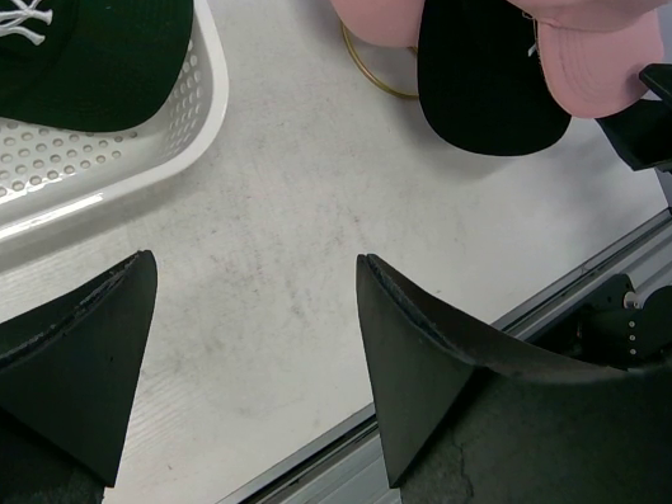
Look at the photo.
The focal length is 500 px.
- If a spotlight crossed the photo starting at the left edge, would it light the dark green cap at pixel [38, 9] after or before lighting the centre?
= before
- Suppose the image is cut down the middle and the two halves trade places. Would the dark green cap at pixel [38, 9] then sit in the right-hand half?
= yes
